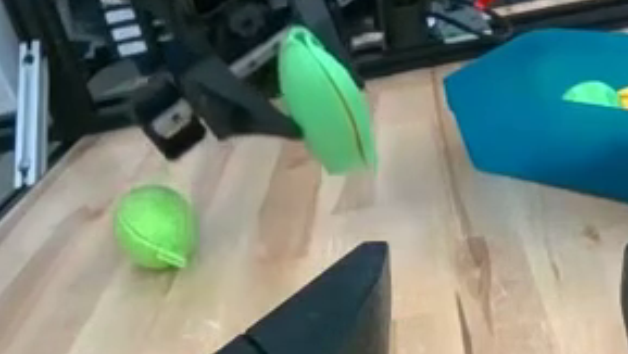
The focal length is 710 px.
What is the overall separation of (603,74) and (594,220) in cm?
15.2

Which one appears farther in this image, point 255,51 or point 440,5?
point 440,5

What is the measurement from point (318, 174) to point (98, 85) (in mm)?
384

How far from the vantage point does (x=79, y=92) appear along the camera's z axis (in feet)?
2.589

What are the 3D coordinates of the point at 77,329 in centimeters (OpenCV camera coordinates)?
(-13.6, 9.0, 45.7)

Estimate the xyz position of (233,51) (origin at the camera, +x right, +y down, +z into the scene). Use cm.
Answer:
(-4.9, -8.0, 46.5)

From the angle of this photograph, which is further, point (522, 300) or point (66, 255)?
point (66, 255)

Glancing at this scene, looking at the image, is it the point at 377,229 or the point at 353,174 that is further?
the point at 353,174

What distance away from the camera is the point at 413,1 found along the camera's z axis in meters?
0.718

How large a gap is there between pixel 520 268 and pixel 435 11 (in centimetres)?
42.1

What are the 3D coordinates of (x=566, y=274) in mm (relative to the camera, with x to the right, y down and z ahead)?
(136, 53, 367)

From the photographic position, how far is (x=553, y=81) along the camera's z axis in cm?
54.0

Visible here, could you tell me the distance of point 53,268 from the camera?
0.538 m

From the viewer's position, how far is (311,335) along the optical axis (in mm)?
77

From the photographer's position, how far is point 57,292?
50.6cm

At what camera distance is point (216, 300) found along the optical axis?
0.443 metres

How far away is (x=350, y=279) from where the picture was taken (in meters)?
0.092

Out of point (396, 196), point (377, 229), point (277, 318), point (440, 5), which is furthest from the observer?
point (440, 5)

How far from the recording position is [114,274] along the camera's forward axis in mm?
507

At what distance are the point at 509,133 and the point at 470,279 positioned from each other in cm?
11.6

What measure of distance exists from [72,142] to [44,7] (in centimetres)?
13.9

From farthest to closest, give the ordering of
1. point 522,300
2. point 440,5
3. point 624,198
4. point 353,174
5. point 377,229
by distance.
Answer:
point 440,5
point 353,174
point 377,229
point 624,198
point 522,300

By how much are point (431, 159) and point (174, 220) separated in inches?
7.46
